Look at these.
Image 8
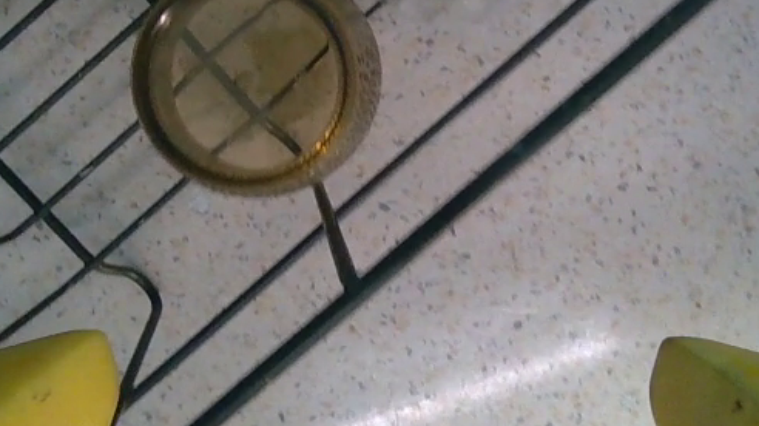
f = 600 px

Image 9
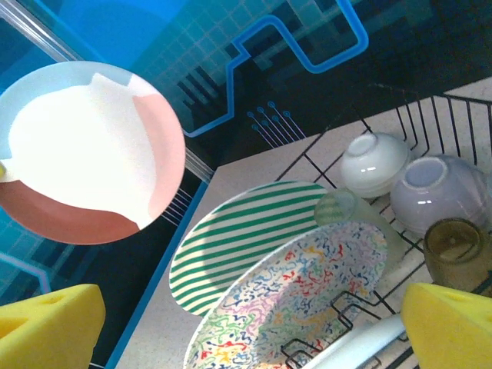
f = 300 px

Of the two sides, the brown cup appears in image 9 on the right.
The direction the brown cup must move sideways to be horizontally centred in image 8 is right.
